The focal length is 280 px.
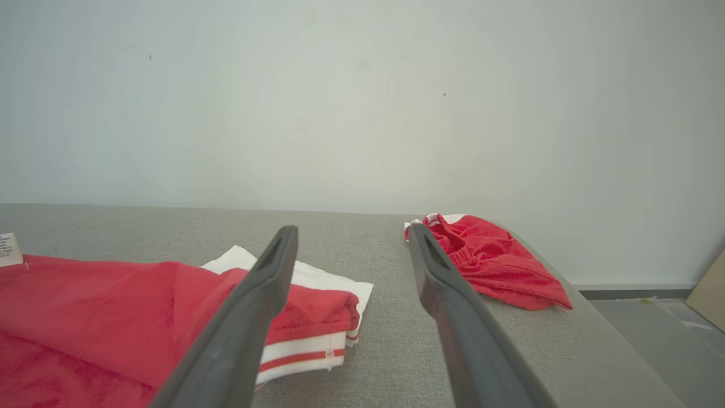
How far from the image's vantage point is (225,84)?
0.53 m

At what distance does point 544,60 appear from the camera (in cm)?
52.8

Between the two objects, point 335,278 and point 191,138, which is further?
point 191,138

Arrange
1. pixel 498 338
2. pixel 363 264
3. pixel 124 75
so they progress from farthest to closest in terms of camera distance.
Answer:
1. pixel 124 75
2. pixel 363 264
3. pixel 498 338

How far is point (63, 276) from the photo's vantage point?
0.783 feet

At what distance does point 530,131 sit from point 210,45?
26.18 inches

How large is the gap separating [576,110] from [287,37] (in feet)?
2.00

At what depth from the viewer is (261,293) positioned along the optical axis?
0.08 meters

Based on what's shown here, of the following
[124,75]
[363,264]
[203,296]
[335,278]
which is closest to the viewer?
[203,296]

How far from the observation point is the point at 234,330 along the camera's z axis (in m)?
0.07

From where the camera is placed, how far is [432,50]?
51.7 cm

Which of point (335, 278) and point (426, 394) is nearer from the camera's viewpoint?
point (426, 394)

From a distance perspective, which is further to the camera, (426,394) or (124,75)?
(124,75)

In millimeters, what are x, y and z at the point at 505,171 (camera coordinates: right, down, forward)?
(327, -123, 622)

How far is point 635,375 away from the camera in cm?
24.4

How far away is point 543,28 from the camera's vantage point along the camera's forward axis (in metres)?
0.51

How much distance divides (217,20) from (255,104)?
0.497ft

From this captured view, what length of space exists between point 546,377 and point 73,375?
367 millimetres

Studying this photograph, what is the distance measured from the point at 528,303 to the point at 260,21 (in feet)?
2.02

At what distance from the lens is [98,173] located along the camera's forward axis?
0.59m

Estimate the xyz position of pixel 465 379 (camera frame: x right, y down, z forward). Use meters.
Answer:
(0.024, 0.036, 0.063)

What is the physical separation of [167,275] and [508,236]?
0.41 metres

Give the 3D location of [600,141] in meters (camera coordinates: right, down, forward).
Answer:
(0.537, -0.189, 0.598)
